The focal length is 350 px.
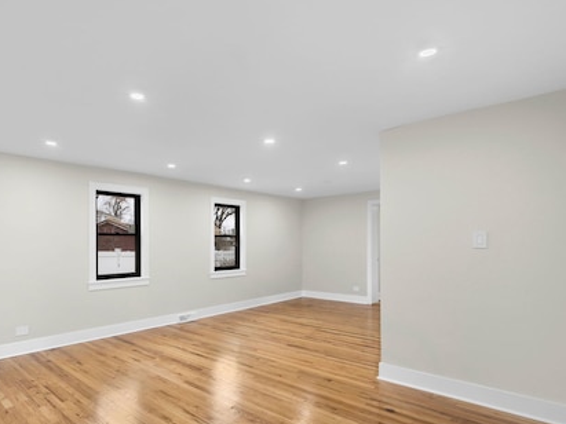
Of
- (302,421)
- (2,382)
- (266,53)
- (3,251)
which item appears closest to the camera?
(266,53)

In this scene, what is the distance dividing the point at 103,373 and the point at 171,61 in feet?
9.61

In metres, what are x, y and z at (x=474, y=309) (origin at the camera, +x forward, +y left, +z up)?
(2.89, -1.49, -0.79)

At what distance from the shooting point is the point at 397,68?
89.9 inches

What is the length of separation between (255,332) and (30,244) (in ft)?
10.4

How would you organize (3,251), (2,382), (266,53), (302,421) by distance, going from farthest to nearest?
1. (3,251)
2. (2,382)
3. (302,421)
4. (266,53)

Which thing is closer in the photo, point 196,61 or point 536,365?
point 196,61

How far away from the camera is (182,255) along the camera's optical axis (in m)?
5.67

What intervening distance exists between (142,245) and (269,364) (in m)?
2.71

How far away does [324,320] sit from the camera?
19.1 ft

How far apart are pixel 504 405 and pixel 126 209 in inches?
194

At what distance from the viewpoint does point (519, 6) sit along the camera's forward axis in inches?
69.6

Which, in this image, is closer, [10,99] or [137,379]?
[10,99]

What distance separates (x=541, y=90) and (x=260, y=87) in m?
1.96

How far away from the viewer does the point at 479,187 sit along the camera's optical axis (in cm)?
297

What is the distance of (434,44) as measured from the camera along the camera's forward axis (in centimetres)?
204

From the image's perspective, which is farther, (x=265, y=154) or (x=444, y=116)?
(x=265, y=154)

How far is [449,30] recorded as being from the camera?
193 cm

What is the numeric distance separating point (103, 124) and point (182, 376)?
2.46m

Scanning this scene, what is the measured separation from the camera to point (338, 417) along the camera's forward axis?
251 centimetres

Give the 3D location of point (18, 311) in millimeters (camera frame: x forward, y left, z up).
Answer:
(3700, 3126, -1176)

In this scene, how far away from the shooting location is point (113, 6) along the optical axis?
5.18 feet

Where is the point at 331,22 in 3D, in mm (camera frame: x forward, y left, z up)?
(1795, -212, 893)
